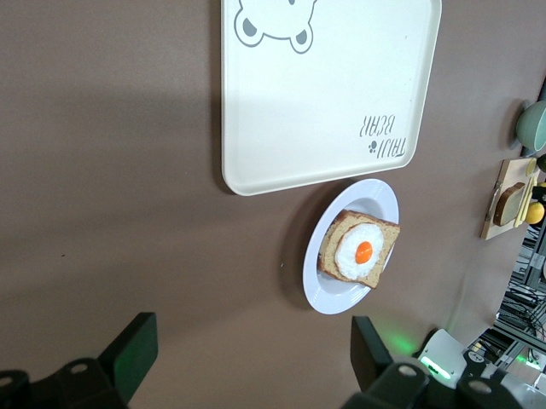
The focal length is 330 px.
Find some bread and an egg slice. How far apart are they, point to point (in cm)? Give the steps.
Bread: pixel (347, 219), depth ≈ 48.0 cm
Egg slice: pixel (361, 243), depth ≈ 49.4 cm
Offset in the image plane ≈ 4.3 cm
Depth offset = 49.4 − 48.0 = 1.4 cm
Straight-line distance = √(offset in the image plane² + depth offset²) = √(4.3² + 1.4²) = 4.5 cm
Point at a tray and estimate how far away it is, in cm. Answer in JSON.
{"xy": [325, 77], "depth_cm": 40.5}
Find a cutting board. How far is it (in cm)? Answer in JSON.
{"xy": [513, 172], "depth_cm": 93.7}
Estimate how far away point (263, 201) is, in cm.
40.5
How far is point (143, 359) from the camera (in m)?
0.137
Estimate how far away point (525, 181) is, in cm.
102.2
